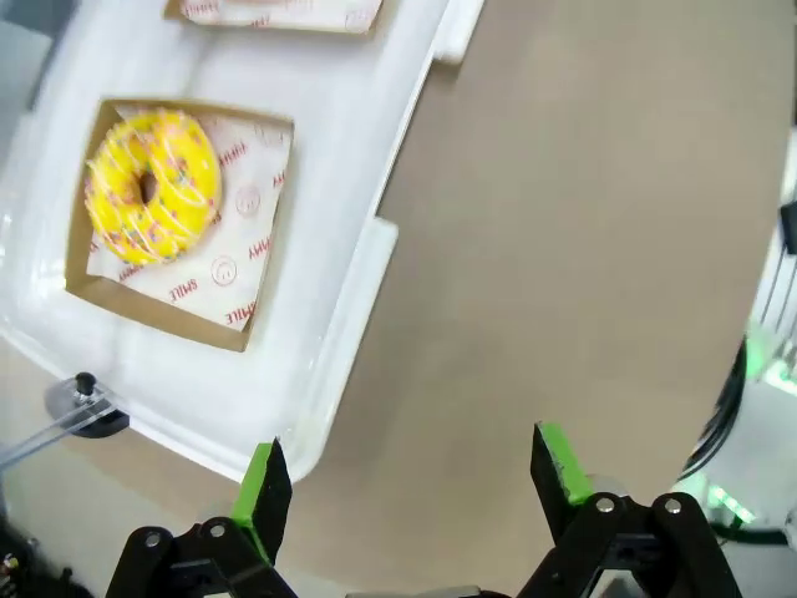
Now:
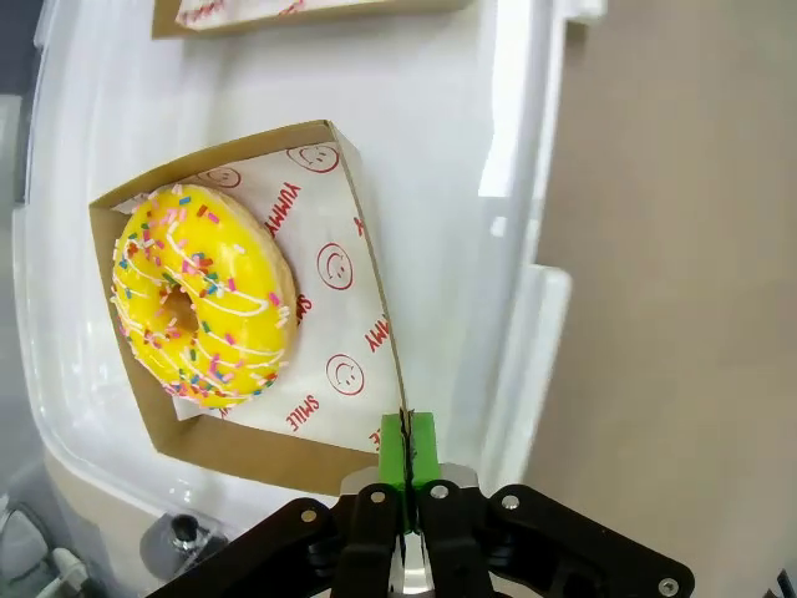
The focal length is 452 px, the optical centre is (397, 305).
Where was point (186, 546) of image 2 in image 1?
[82, 397]
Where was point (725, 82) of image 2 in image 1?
[566, 121]
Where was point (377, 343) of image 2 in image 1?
[255, 254]
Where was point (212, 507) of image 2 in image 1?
[109, 379]
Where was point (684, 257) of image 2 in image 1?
[501, 244]
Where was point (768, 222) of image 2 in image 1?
[585, 232]
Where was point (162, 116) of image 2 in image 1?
[154, 74]
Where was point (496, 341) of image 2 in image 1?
[338, 271]
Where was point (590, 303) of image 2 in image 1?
[419, 263]
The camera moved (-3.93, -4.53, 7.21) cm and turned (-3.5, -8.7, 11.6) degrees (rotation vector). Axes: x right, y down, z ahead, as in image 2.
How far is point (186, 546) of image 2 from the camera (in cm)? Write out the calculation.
Same point in image 1: (82, 397)
Lens distortion: too large to triangulate
Estimated depth ≈ 19.1 cm
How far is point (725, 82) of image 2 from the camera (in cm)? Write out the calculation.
Same point in image 1: (566, 121)
Lens distortion: too large to triangulate
Estimated depth ≈ 15.1 cm
